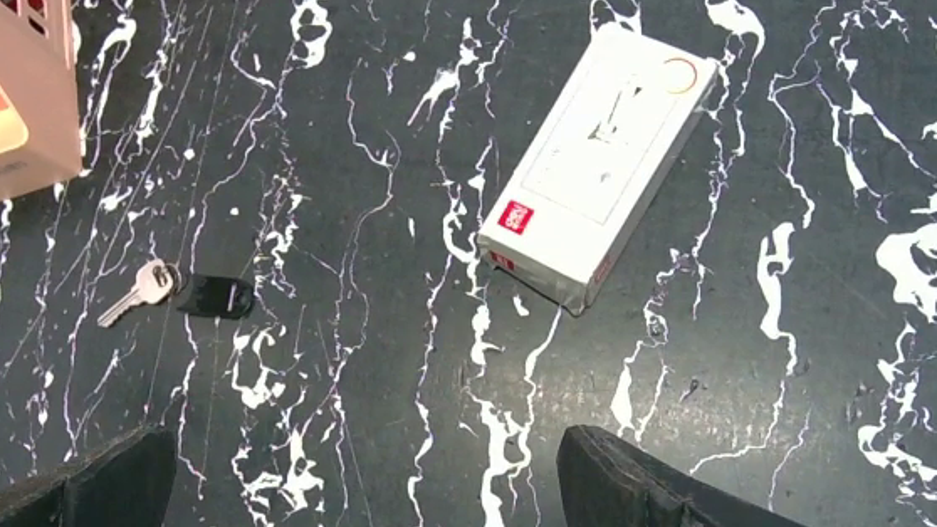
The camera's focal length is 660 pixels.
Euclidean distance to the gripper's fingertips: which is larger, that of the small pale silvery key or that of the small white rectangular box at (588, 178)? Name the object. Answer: the small pale silvery key
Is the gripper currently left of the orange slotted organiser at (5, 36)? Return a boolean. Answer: false
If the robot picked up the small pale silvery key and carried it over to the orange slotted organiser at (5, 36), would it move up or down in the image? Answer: up
